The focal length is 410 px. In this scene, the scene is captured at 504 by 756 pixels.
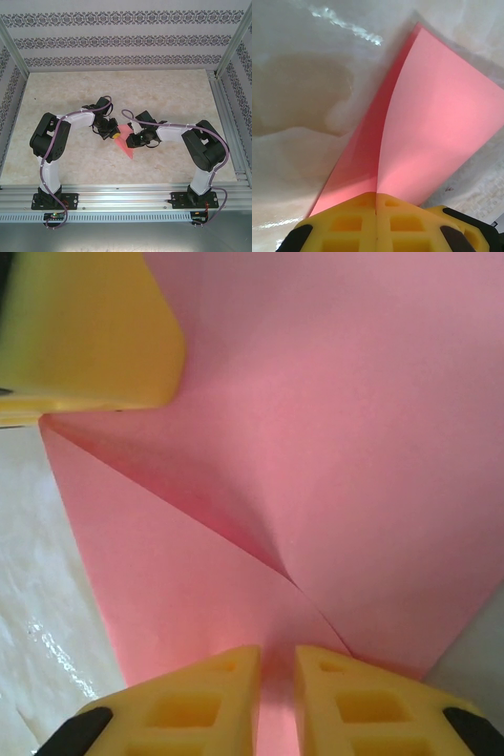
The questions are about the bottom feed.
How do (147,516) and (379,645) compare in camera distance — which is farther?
(147,516)

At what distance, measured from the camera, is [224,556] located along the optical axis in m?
0.100

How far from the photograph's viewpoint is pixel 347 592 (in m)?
0.082

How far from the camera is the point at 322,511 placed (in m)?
0.084

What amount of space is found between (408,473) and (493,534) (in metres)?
0.018

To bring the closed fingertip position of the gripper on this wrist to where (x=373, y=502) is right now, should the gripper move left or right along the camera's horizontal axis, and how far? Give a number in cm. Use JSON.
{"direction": "right", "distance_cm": 1.7}

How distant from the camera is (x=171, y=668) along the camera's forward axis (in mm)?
115

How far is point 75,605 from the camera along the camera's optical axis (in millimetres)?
139

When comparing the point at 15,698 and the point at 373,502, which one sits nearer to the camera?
the point at 373,502

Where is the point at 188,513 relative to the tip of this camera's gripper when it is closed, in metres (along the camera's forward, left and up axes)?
(0.013, 0.022, 0.034)

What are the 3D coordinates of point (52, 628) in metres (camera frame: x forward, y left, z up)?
(0.149, 0.070, -0.044)

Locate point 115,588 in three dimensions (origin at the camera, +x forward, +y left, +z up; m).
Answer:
(0.125, 0.041, -0.025)

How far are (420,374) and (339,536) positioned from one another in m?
0.034

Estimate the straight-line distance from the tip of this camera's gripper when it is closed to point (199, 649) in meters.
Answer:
0.026

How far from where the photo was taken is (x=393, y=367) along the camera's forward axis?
7.3cm

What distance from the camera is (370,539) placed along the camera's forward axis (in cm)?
7.9

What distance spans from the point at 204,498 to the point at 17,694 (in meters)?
0.131

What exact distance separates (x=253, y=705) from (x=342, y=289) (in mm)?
79

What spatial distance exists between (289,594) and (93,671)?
8.4 centimetres

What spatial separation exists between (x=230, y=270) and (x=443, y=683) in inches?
3.78

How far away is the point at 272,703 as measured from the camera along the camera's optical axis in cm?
9.6

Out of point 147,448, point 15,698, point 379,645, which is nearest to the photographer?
point 379,645

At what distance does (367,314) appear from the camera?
0.075 m

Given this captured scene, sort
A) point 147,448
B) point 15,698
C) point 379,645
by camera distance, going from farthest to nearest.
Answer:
point 15,698, point 147,448, point 379,645

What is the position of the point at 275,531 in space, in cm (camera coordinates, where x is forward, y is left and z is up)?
(9.1, -0.5, -0.6)

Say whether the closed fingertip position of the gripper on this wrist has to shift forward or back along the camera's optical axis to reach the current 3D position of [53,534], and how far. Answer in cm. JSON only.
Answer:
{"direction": "forward", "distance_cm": 4.9}

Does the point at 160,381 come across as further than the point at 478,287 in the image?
Yes
